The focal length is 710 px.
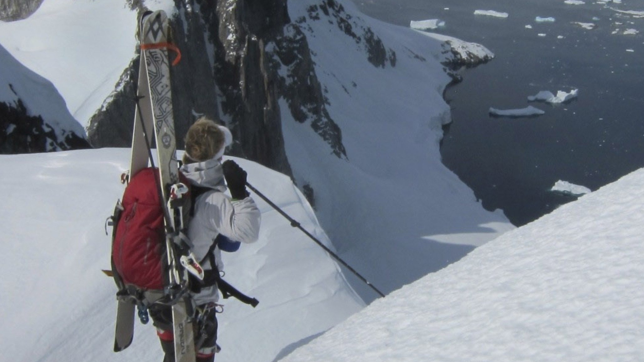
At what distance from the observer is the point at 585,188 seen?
3038cm

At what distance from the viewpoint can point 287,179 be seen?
28.8 feet

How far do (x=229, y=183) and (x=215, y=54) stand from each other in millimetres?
29168

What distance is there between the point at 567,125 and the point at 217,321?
35.7 m

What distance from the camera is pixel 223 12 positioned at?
3305 cm

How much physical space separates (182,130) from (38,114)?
11.2 metres

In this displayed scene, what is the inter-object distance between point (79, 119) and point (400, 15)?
3820 centimetres

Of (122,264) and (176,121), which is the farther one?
(176,121)

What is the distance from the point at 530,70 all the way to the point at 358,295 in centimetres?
4203

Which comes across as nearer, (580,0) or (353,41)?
(353,41)

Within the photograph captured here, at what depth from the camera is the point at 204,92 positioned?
2818 cm

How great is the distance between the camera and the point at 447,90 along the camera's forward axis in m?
46.5

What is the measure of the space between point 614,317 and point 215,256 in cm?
207

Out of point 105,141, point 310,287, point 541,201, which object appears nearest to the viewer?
point 310,287

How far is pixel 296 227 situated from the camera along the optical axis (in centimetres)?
656

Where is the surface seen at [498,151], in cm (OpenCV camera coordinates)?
(941, -157, 3711)

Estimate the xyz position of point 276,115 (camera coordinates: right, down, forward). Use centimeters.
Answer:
(-192, -289, 3198)

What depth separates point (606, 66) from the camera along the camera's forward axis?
144 ft

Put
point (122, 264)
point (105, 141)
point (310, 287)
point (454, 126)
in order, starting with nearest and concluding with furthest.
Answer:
point (122, 264)
point (310, 287)
point (105, 141)
point (454, 126)

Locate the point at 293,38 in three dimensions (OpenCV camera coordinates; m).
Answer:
(-1.46, -7.59, 38.65)

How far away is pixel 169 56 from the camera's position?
163 inches

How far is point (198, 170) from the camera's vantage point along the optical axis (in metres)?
3.61

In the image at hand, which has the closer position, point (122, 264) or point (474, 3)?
point (122, 264)
